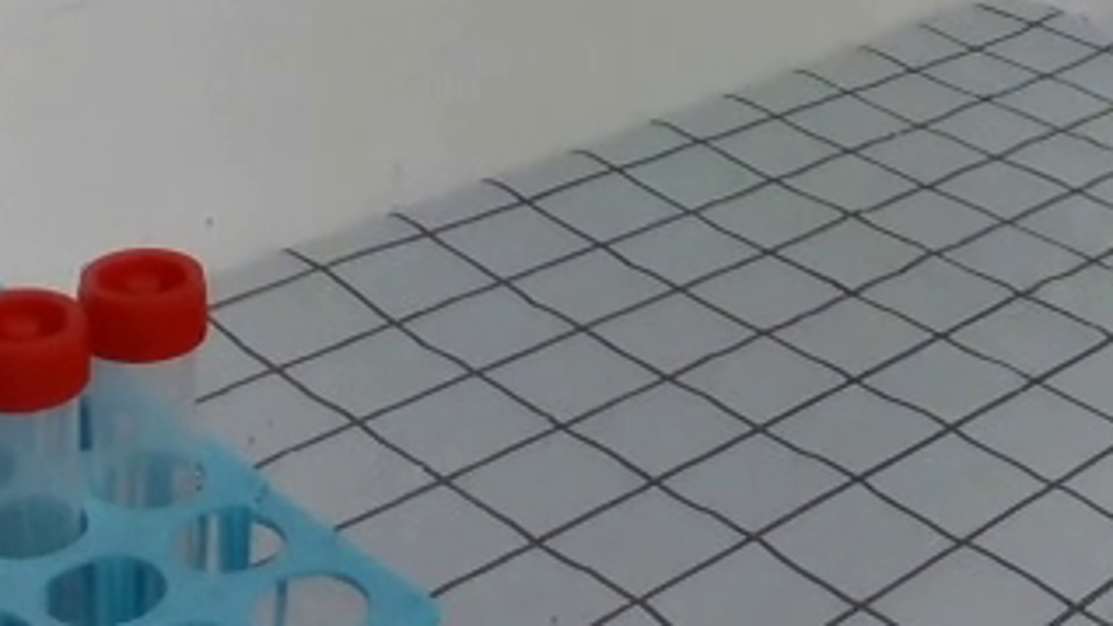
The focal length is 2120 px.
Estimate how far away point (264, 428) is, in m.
0.622
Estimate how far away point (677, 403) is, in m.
0.657
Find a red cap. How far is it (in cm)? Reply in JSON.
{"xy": [138, 295], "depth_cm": 47.9}
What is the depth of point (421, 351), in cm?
67.1
